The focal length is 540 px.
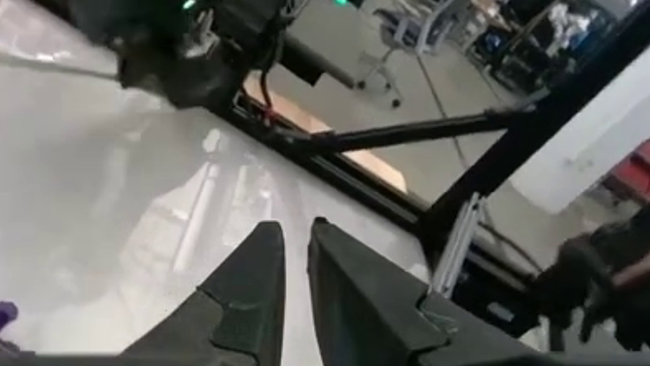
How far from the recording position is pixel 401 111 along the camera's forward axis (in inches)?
167.51

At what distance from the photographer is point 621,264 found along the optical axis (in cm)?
81.2

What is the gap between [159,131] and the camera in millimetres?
569

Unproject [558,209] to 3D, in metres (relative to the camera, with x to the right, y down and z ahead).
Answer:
(1.898, 0.208, 4.733)

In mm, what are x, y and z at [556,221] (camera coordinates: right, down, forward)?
(1873, 302, 4708)

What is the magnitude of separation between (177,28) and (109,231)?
0.18 m

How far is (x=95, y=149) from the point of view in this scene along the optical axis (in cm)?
48.1

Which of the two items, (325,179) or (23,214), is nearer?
(23,214)

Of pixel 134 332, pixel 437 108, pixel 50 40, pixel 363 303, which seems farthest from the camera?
pixel 437 108

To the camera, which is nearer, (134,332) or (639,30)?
(134,332)

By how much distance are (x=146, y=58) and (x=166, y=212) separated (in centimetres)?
14.1

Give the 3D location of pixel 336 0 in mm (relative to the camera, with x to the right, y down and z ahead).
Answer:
(27, -467, 1364)

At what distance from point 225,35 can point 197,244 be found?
27.3cm

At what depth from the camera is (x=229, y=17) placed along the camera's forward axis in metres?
0.60

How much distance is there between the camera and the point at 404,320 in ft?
0.23

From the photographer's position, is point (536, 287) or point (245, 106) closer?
point (245, 106)

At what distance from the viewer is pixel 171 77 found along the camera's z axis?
452 mm

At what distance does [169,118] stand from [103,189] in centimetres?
17.0

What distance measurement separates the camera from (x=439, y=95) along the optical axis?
487.8cm

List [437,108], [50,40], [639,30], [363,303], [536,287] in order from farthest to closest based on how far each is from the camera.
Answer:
[437,108] → [536,287] → [639,30] → [50,40] → [363,303]

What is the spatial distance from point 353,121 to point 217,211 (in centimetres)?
294.4

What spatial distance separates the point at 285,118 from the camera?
763mm

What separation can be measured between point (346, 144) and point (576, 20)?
4717 mm
